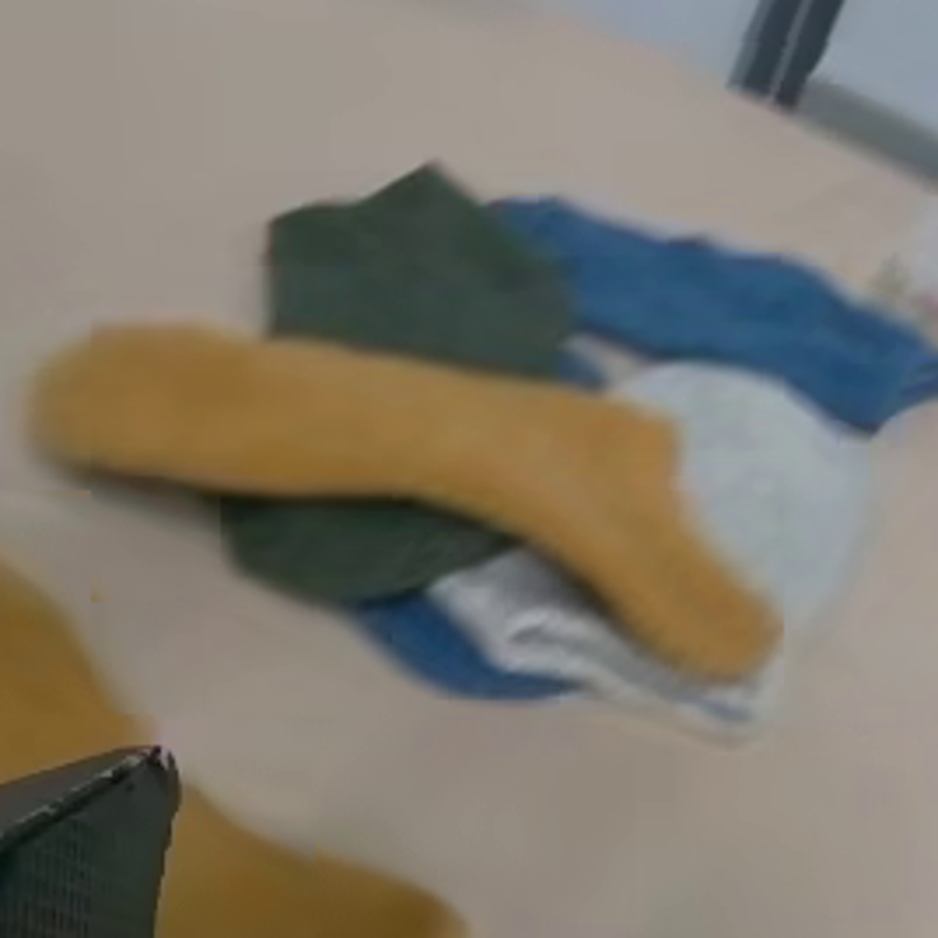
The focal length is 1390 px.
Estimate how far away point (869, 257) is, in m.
0.531
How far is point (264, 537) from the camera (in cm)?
28.0
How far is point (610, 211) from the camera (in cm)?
48.4
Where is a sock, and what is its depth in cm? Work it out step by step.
Pixel: (176, 404)
Edge pixels: (81, 344), (721, 560)
Span in pixels = sqrt((721 - 81)^2 + (560 - 344)^2) = 675 px
True span ≈ 14.6 cm
Distance from the camera = focal length * true span / span in pixels = 1390 * 14.6 / 675 = 30.1 cm
